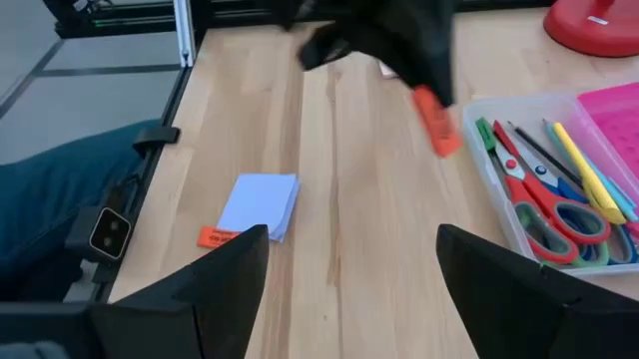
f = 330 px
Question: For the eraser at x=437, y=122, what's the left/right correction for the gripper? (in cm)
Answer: right: 7.3 cm

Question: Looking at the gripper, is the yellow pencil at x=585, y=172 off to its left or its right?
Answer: right

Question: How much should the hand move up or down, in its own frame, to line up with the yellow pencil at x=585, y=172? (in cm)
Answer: down: 5.3 cm

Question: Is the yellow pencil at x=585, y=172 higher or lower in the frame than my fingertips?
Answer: higher

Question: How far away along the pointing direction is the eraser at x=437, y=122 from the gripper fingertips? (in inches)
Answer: about 5.4 in

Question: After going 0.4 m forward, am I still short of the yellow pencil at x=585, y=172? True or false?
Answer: false

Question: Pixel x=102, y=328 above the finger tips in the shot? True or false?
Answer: false

